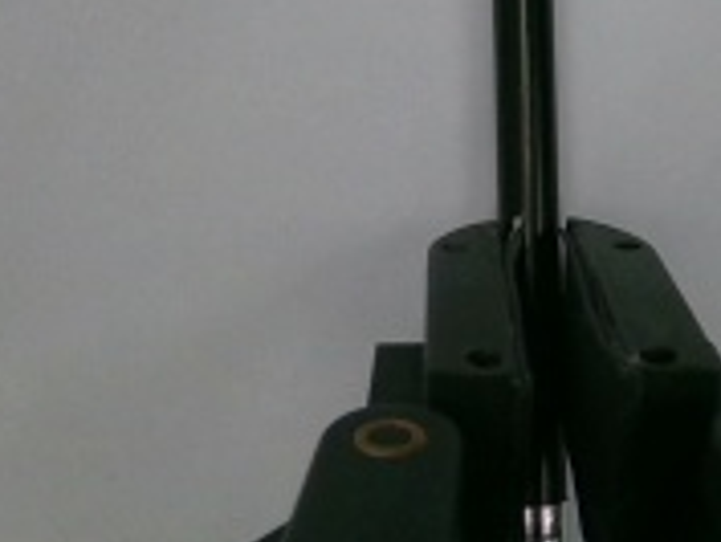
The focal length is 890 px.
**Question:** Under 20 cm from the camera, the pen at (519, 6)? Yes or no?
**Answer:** Yes

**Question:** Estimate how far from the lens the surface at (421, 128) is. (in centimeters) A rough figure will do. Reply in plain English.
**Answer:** It's roughly 11 cm from the lens.

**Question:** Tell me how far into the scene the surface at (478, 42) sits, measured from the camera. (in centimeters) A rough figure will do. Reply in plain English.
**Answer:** Depth: 11 cm.

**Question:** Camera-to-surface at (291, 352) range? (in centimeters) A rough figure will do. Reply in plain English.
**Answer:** Around 11 cm.

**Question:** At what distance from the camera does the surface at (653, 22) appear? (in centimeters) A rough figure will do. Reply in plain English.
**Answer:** Somewhere near 11 cm.

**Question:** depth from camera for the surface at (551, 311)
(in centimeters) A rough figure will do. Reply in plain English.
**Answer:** It's roughly 10 cm from the lens.

